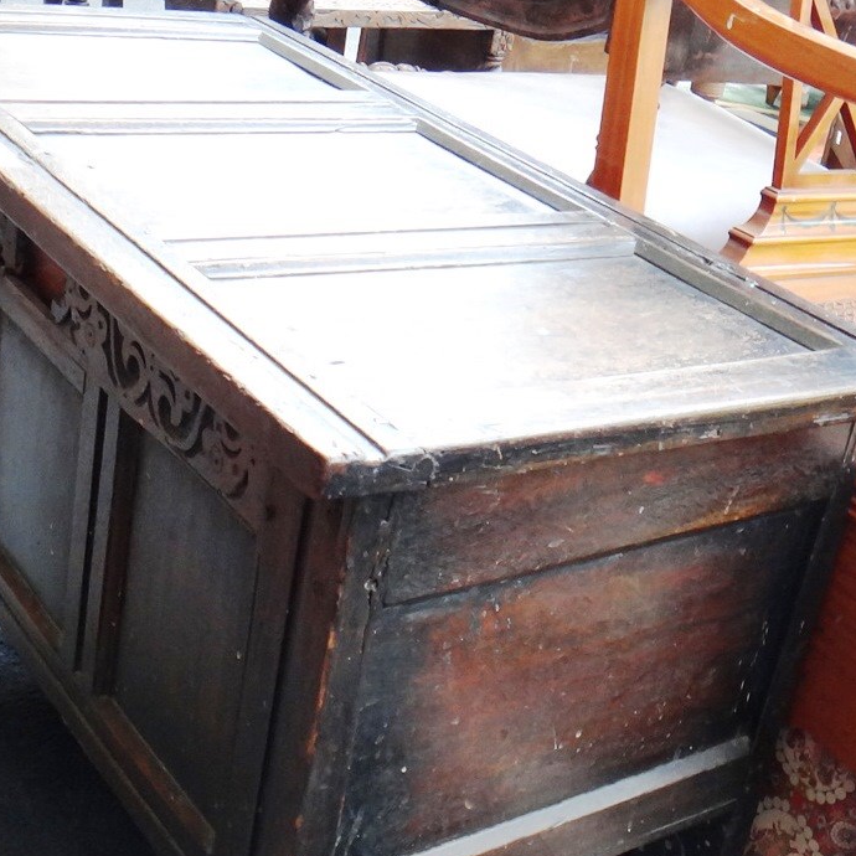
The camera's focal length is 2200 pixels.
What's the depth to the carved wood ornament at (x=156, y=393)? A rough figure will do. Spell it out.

six feet

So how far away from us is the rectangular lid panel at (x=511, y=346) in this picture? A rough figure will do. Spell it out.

six feet

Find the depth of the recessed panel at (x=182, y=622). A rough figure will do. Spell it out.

six feet

